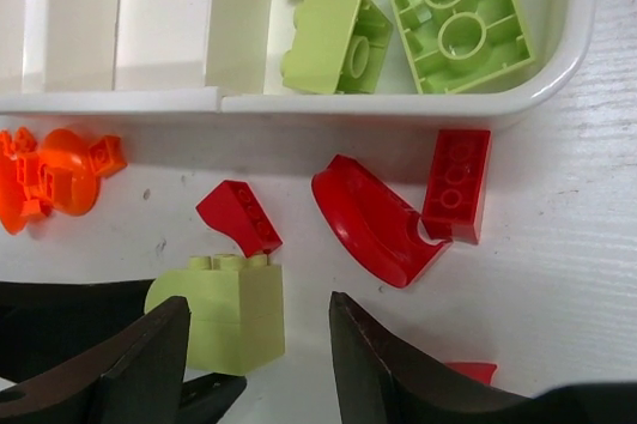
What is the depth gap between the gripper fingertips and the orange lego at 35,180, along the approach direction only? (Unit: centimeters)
around 10.5 centimeters
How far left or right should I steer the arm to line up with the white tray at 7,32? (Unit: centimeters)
left 14.4 centimeters
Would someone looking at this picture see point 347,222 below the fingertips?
no
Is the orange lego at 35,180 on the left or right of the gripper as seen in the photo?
left
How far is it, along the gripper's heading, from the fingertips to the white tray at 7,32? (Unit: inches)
around 7.0 inches
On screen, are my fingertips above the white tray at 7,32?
no
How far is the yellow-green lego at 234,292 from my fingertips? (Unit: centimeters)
around 2.3 centimeters
